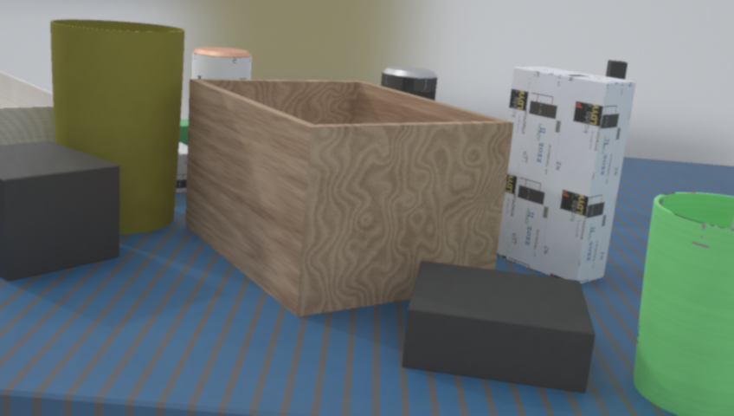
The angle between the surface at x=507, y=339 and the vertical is 0°.
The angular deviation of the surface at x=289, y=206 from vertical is 0°.
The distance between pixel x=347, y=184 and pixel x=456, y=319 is 118mm.
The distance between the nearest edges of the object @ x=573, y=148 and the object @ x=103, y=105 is 265mm.
